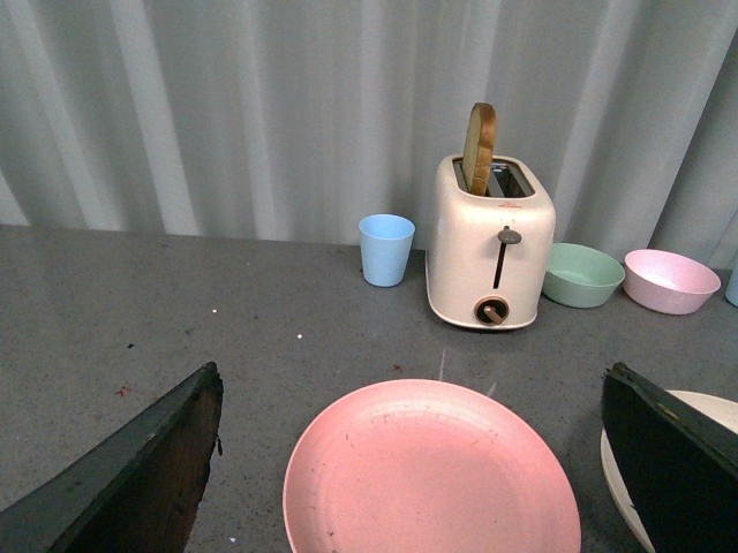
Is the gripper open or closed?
It is open.

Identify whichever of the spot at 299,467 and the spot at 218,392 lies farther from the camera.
The spot at 299,467.

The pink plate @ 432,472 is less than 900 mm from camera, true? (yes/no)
Yes.

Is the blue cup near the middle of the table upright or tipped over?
The blue cup is standing upright.

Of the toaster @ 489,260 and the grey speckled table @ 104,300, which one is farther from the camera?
The grey speckled table.

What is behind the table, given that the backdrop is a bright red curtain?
The curtain is grey, not red.

